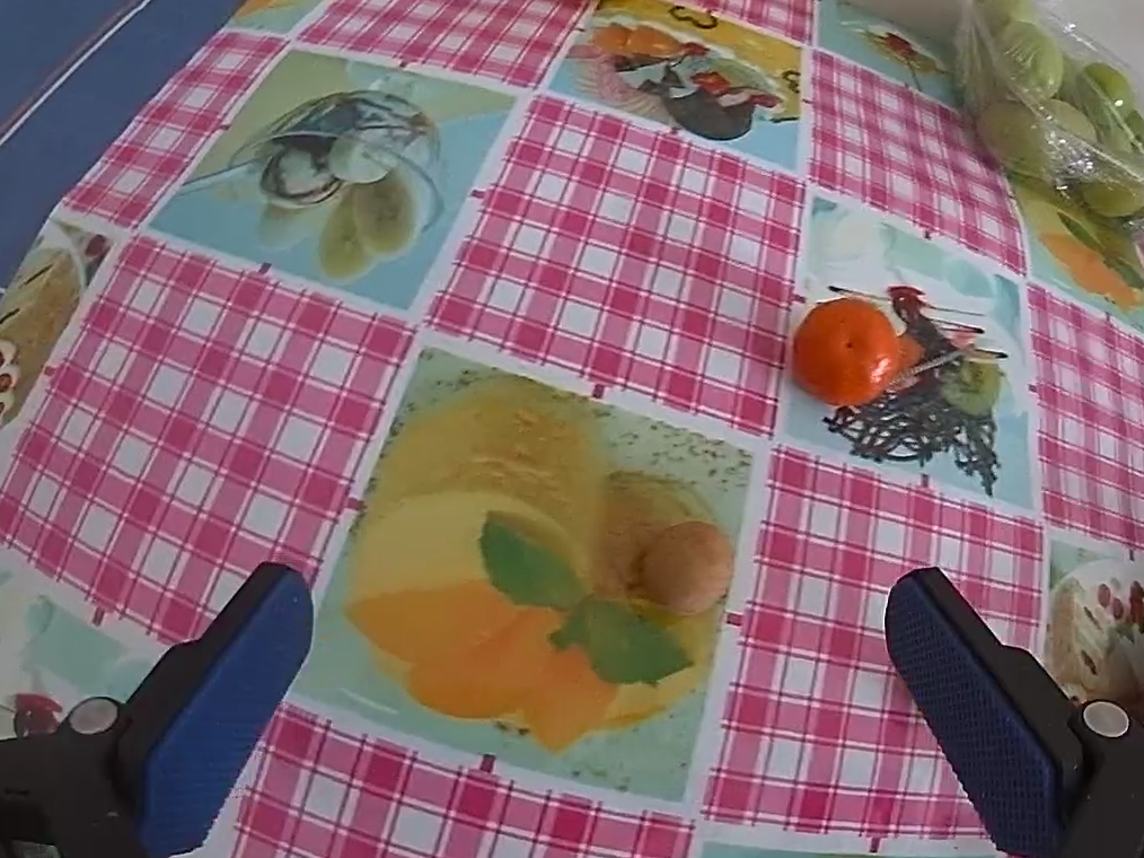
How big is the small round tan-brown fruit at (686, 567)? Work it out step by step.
Real size ≈ 2.7 cm
Endpoints: (637, 551), (730, 582)
Apparent size = √((730 − 637)² + (582 − 551)²) = 98 px
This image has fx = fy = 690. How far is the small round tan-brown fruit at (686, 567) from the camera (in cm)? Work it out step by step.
Depth = focal length × real size / apparent size = 690 × 2.7 / 98 = 19.0 cm
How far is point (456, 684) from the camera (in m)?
0.176
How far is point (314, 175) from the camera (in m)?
0.249
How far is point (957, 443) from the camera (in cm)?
24.2
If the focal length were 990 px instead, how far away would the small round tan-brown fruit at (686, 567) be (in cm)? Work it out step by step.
Depth = focal length × real size / apparent size = 990 × 2.7 / 98 = 27.3 cm
